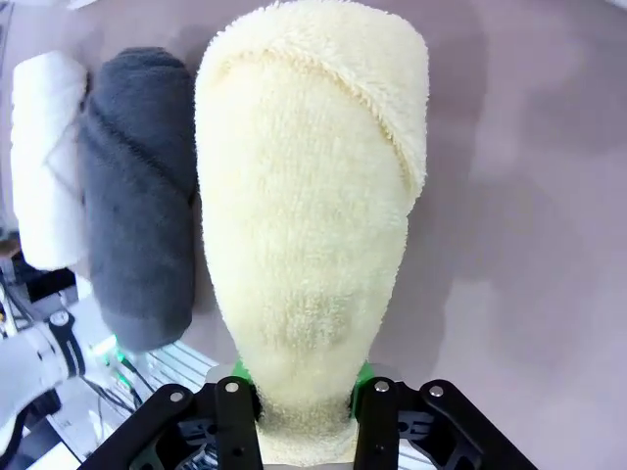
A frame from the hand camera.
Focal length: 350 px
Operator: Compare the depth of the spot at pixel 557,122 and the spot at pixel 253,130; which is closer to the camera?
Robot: The spot at pixel 253,130 is closer to the camera.
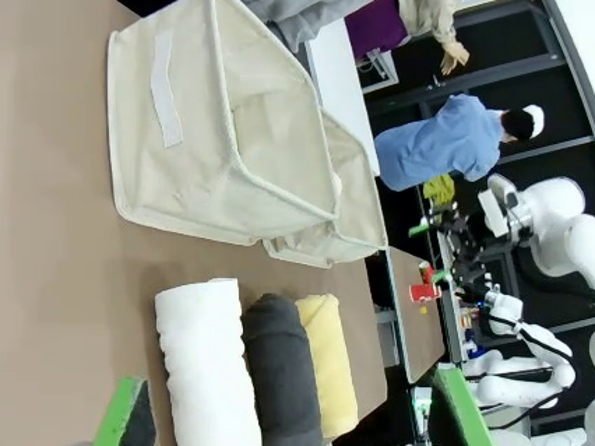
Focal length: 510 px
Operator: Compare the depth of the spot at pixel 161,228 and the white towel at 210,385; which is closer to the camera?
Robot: The white towel at 210,385 is closer to the camera.
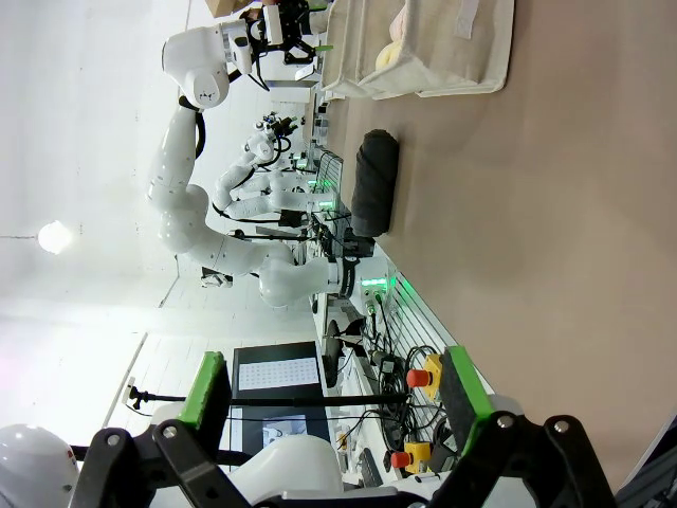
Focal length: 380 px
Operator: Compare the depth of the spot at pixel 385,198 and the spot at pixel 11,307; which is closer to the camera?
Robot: The spot at pixel 385,198 is closer to the camera.
